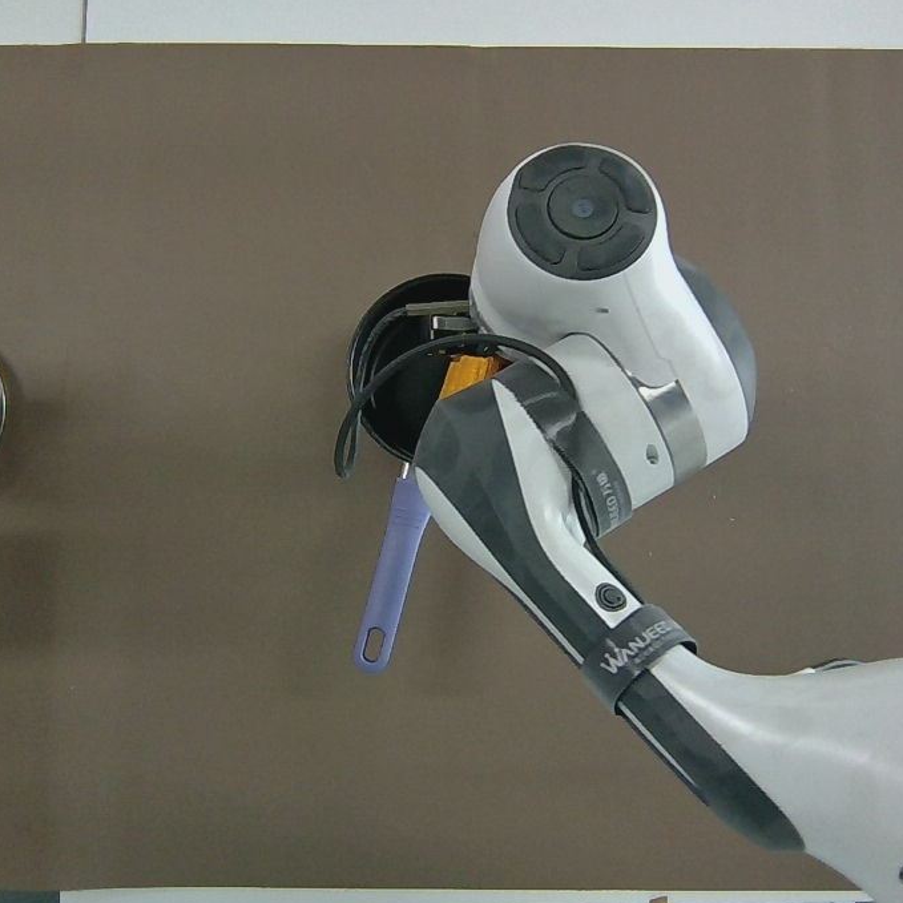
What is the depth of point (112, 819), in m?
0.82
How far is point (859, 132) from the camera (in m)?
0.89
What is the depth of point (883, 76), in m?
0.89
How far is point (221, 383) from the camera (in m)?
0.86
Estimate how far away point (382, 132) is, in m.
0.89
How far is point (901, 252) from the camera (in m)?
0.88
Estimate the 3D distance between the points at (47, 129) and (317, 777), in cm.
66.8
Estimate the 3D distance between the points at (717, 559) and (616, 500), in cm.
43.9
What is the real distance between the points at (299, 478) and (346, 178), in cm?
29.3
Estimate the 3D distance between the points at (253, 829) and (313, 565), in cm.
23.9
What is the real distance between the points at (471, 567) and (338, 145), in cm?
42.6
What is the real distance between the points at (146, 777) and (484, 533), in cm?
55.5
